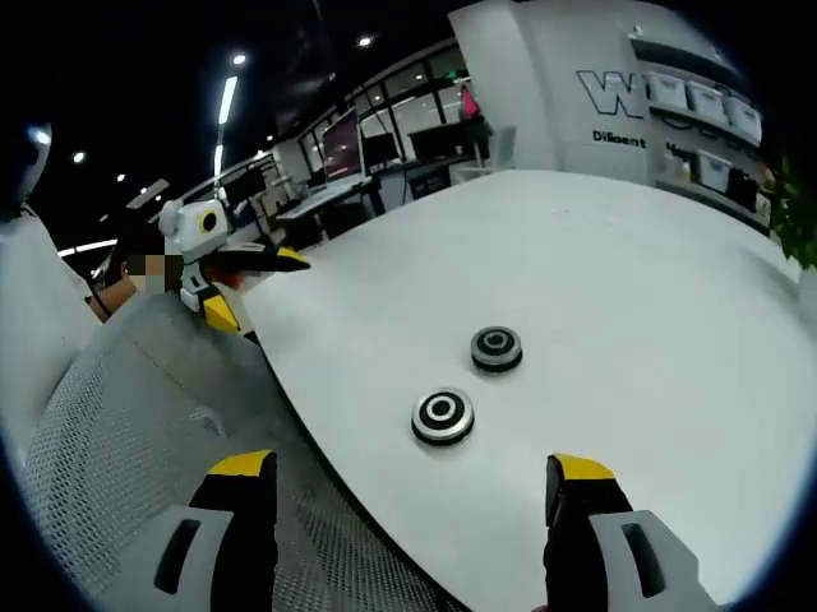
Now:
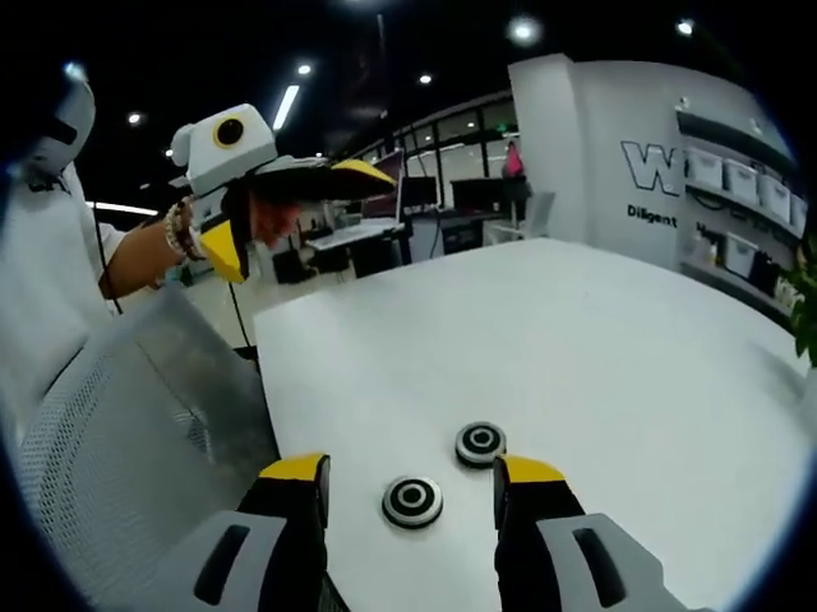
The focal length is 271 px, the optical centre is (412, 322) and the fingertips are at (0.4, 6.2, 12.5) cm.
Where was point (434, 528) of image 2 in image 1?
[469, 440]
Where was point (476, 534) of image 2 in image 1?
[513, 443]
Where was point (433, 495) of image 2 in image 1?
[463, 404]
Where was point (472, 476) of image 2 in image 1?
[493, 380]
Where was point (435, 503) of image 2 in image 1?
[467, 413]
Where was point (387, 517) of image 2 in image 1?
[418, 436]
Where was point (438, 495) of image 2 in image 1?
[468, 404]
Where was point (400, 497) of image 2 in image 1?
[429, 412]
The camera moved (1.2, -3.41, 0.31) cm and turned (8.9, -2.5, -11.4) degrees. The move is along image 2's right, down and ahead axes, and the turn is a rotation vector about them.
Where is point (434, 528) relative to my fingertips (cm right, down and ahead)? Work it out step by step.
In image 1: (469, 440)
Lens distortion: too large to triangulate
Estimated depth ≈ 15.3 cm
Right of the camera ≈ 1.6 cm
Down from the camera ≈ 14.9 cm
Offset = (right, down, depth) - fingertips = (1.6, 14.9, 15.3) - (0.4, 6.2, 12.5) = (1.2, 8.7, 2.8) cm
Between the fingers? no
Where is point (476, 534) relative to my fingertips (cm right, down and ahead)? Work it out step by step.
In image 1: (513, 443)
Lens distortion: too large to triangulate
Estimated depth ≈ 14.4 cm
Right of the camera ≈ 4.6 cm
Down from the camera ≈ 15.1 cm
Offset = (right, down, depth) - fingertips = (4.6, 15.1, 14.4) - (0.4, 6.2, 12.5) = (4.2, 8.9, 1.9) cm
Between the fingers? no
